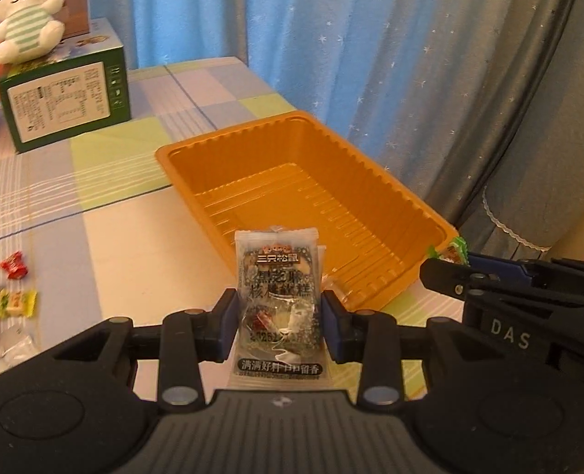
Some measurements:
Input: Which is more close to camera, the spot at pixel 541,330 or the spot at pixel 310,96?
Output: the spot at pixel 541,330
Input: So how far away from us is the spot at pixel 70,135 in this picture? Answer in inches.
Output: 17 in
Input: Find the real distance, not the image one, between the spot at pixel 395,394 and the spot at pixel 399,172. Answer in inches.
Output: 49 in
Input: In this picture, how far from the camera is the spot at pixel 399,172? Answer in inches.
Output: 48 in
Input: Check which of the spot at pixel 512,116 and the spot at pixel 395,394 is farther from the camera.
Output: the spot at pixel 512,116
